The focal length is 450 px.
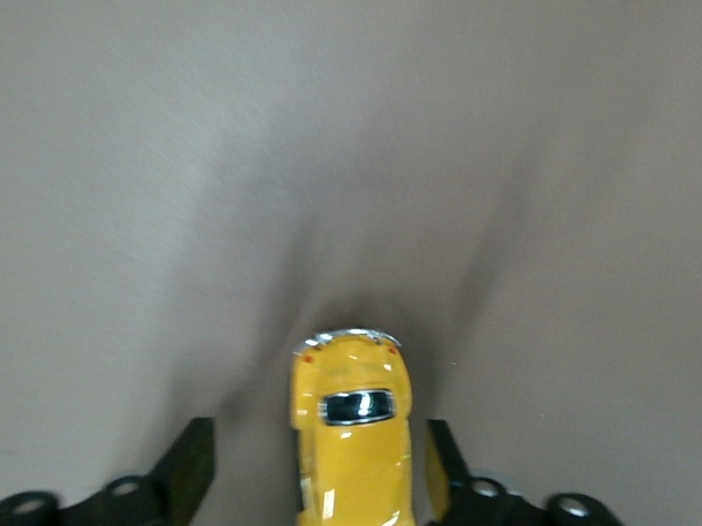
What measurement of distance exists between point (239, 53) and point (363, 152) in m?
0.060

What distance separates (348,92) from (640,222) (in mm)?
141

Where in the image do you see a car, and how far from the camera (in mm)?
[319,437], 147 mm

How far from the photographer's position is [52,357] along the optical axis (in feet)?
0.550

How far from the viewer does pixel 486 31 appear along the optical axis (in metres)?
0.181

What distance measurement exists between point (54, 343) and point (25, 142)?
0.075 meters

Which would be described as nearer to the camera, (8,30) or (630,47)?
(8,30)

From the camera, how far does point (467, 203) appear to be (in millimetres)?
186

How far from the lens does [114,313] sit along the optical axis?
6.68 inches

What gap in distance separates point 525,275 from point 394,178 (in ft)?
0.233

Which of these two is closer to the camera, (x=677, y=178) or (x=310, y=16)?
(x=310, y=16)

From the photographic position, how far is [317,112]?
0.174 m

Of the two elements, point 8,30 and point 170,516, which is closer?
point 170,516

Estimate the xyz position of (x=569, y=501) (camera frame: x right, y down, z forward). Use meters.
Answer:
(0.051, 0.055, 0.103)

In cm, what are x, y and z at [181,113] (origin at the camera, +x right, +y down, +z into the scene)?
(-6.4, -5.6, 16.7)

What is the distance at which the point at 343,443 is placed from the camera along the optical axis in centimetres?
14.4

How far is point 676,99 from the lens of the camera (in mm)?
196

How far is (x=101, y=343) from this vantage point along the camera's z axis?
0.170m
